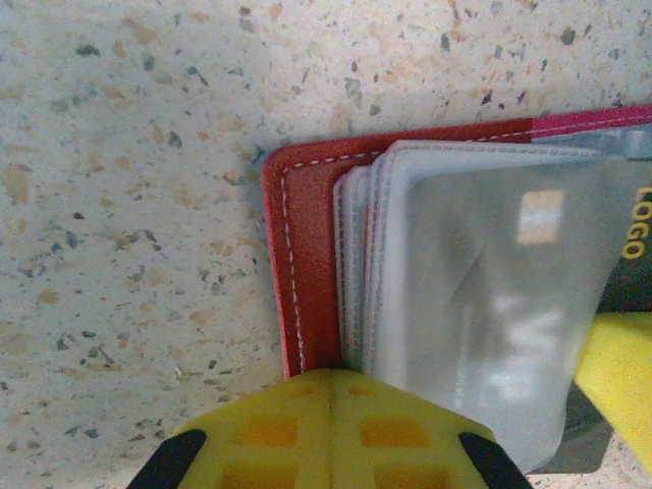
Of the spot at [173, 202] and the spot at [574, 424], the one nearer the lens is the spot at [173, 202].
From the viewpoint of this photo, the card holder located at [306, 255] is 7.7 centimetres away.
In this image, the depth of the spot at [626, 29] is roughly 8.9 centimetres.
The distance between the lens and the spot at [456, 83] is 8.0 centimetres.
